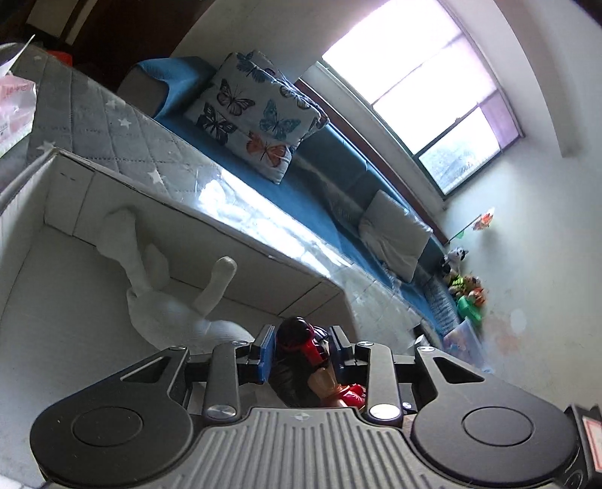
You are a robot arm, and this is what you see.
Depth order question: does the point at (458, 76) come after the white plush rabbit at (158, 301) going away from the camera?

Yes.

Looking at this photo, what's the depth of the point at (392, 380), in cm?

7.7cm.

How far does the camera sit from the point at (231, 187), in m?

Maybe 0.385m.

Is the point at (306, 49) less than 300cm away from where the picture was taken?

Yes.

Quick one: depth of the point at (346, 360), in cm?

The camera is 11.0cm from the point at (346, 360).

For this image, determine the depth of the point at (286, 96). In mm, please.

Looks like 1239mm.

